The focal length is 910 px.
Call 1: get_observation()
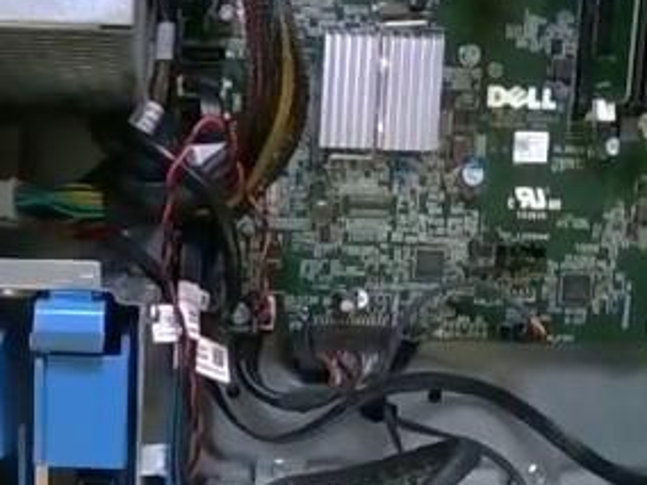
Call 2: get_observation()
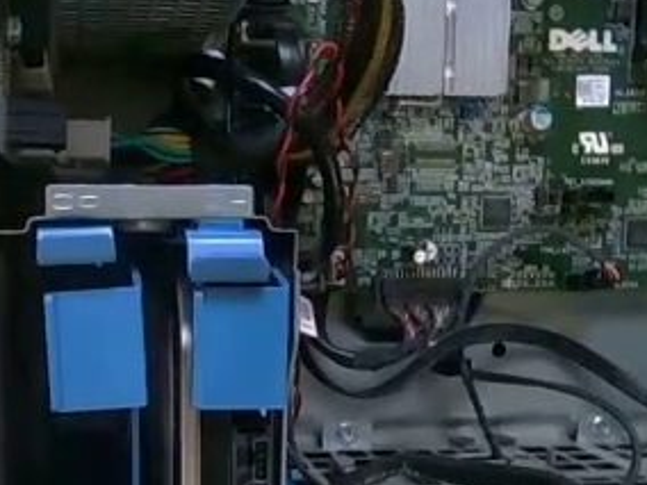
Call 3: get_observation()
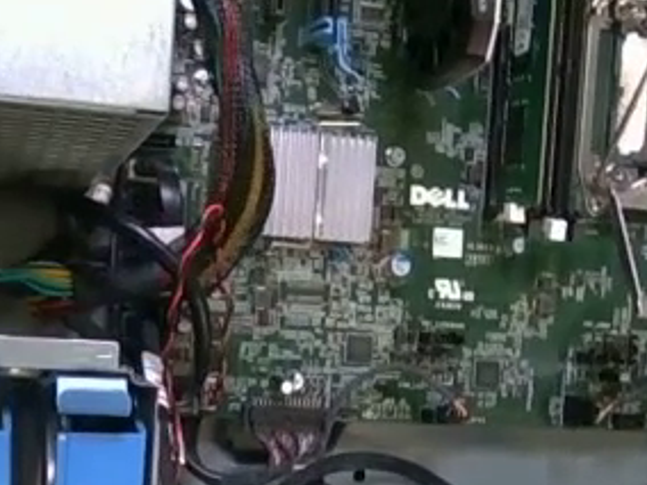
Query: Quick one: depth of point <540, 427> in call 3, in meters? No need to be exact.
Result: 0.40 meters.
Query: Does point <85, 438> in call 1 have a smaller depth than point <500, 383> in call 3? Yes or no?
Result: Yes.
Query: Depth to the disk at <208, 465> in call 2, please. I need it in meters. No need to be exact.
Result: 0.20 meters.
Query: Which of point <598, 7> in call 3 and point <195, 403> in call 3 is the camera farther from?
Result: Point <598, 7> in call 3.
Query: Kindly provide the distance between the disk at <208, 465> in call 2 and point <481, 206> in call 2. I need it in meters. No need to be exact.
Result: 0.19 meters.
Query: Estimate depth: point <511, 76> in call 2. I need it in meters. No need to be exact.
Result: 0.36 meters.
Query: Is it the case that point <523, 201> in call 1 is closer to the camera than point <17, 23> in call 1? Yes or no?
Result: No.
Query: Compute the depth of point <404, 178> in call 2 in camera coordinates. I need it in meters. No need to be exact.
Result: 0.35 meters.
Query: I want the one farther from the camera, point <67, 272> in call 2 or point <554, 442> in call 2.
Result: Point <554, 442> in call 2.
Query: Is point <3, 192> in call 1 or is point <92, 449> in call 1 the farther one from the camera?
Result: Point <3, 192> in call 1.
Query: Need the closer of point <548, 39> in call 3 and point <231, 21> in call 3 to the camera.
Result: Point <231, 21> in call 3.
